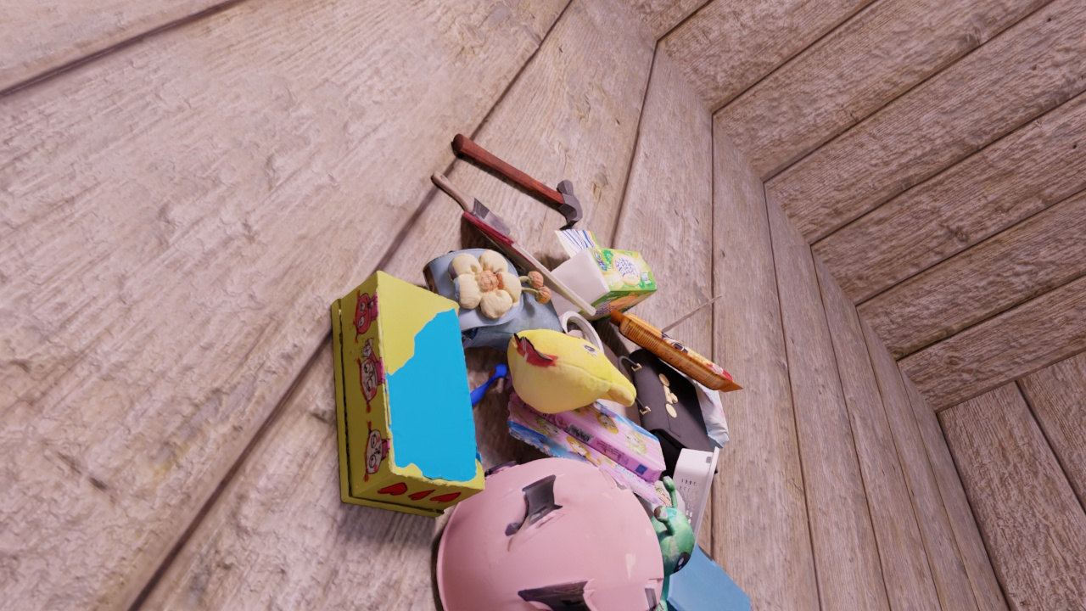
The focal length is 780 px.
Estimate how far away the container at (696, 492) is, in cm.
106.5
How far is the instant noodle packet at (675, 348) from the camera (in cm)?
120.9
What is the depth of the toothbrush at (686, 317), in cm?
127.8
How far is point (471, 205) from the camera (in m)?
1.12
